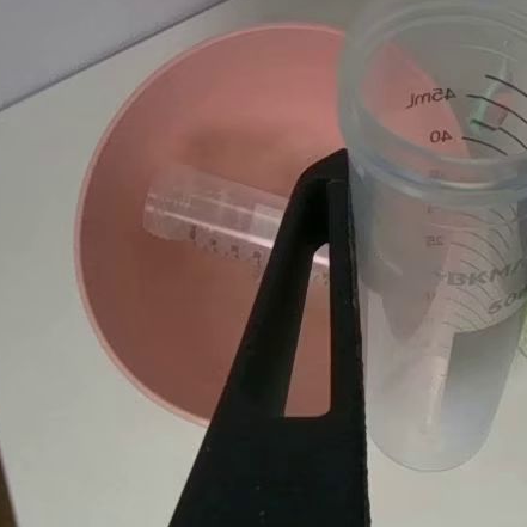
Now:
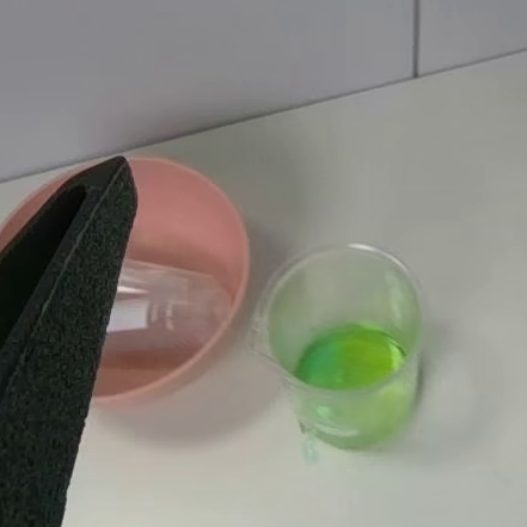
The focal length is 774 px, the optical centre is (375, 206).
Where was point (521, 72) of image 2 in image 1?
out of view
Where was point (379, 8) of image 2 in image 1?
out of view
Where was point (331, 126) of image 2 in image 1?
out of view
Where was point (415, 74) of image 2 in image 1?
out of view
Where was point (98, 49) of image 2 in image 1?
out of view
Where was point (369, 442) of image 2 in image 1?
out of view
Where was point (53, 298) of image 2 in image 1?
on the gripper
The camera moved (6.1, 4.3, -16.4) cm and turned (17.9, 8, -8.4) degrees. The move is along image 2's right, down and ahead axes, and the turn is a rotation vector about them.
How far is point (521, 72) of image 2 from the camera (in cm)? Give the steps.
Match in image 1: out of view, so can't triangulate
Depth ~ 58.6 cm
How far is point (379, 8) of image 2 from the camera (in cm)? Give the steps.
Match in image 1: out of view, so can't triangulate
Depth ~ 50.9 cm
